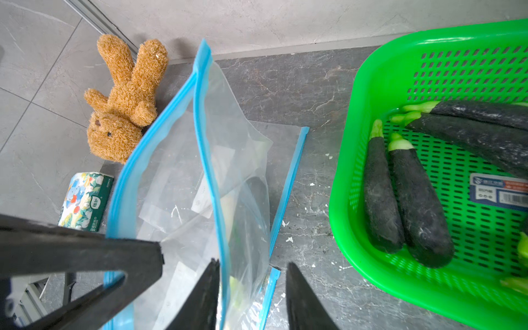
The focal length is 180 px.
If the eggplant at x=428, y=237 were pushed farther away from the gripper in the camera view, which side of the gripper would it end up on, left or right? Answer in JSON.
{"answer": "right"}
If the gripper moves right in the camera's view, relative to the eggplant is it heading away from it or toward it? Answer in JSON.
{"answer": "toward it"}
